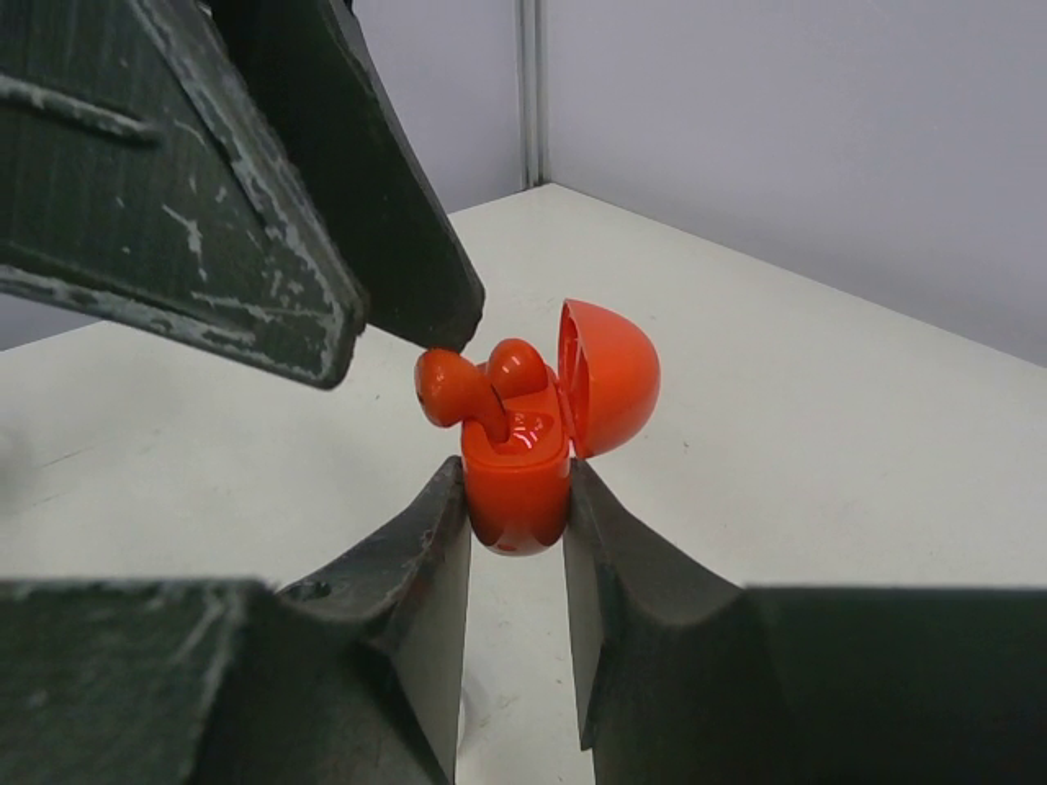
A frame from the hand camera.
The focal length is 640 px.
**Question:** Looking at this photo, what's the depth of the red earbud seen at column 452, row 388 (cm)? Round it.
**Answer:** 11 centimetres or so.

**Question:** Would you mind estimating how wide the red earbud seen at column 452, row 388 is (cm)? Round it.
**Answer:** About 1 centimetre, judging by the image.

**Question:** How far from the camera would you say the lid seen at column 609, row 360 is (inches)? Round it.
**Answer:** I'd say 4 inches.

